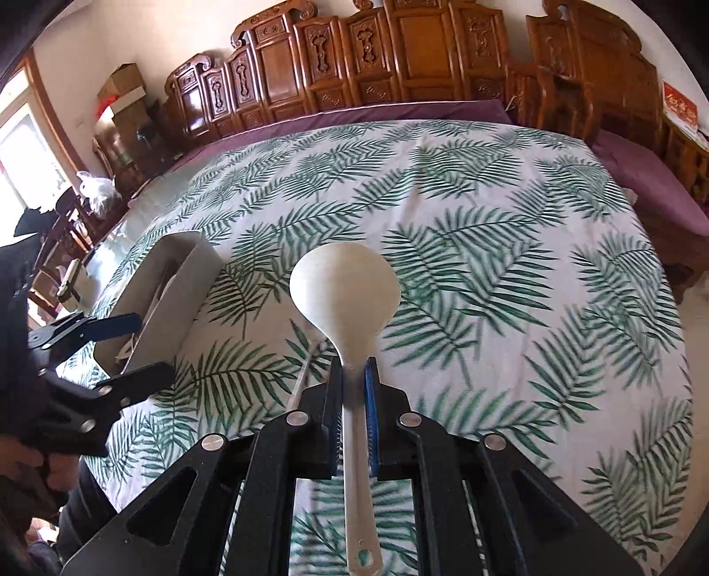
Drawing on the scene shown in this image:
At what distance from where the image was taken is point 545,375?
164 millimetres

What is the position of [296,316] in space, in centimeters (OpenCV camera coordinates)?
(-5.3, 1.6, 25.1)

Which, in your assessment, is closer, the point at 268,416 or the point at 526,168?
the point at 268,416

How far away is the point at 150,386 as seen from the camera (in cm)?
12.0

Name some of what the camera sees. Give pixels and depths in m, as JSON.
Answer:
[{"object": "metal tray", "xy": [177, 283], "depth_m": 0.254}, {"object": "white serving spoon", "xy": [345, 288], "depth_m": 0.123}]

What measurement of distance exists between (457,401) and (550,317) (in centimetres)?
11.1

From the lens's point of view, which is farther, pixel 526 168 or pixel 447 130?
pixel 447 130

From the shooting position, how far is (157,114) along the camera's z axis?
4.139 ft

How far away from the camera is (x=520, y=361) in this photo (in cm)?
17.6

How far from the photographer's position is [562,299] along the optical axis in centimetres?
19.3

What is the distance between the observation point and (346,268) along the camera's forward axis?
0.410ft

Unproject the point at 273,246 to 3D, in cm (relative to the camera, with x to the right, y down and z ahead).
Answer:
(-9.6, -6.4, 31.8)

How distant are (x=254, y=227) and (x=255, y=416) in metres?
0.26

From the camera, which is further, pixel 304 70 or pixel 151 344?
pixel 304 70

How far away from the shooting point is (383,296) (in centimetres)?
12.6

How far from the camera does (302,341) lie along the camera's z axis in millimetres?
233

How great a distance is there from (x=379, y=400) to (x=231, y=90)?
5.616 feet

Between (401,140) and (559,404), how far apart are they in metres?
0.46
